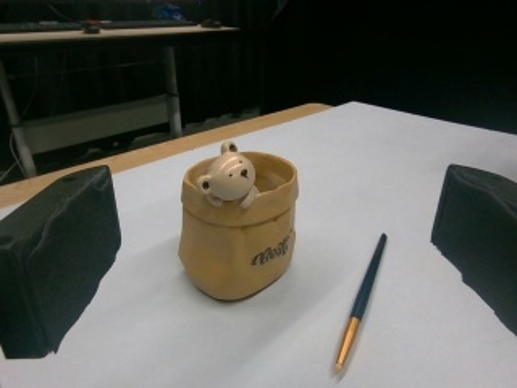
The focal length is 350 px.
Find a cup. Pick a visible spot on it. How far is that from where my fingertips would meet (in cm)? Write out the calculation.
Where the fingertips would meet: at (283, 200), depth ≈ 11.2 cm
Cup: at (236, 225), depth ≈ 21.0 cm
Forward = object depth − fingertip depth = 21.0 − 11.2 = 9.8 cm
Right of the fingertips ≈ -1.9 cm
Down from the fingertips ≈ 1.7 cm
Straight-line distance = √(forward² + right² + down²) = √(9.8² + (-1.9)² + 1.7²) = 10.1 cm
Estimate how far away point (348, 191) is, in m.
0.381
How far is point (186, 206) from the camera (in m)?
0.224
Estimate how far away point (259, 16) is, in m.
2.497
